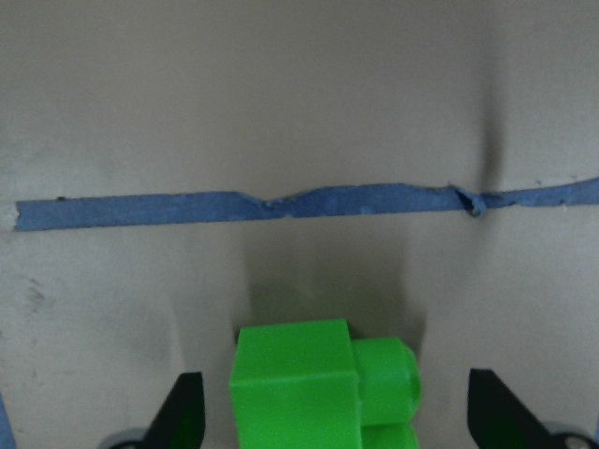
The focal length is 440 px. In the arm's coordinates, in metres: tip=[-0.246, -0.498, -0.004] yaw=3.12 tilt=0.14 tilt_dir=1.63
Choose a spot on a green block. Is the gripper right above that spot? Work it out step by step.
Green block: at (313, 383)
Spot straight below the gripper: (333, 381)
Offset right in the image ~ -0.008 m
Offset up in the image ~ 0.020 m
Image right, in the arm's axes = (cos(yaw), sin(yaw)) = (cos(3.12), sin(3.12)) = (-1.000, 0.022)
Image up, in the arm's axes = (-sin(yaw), cos(yaw)) = (-0.022, -1.000)
Move = offset right * image right + offset up * image up = -0.008 * (-1.000, 0.022) + 0.020 * (-0.022, -1.000) = (0.008, -0.020) m
New position = tip + move = (-0.246, -0.498) + (0.008, -0.020) = (-0.238, -0.518) m
Distance to move = sqrt(0.008**2 + (-0.020)**2) = 0.022 m
Lined up (within 0.02 m)? 0.022 >= 0.02, so no
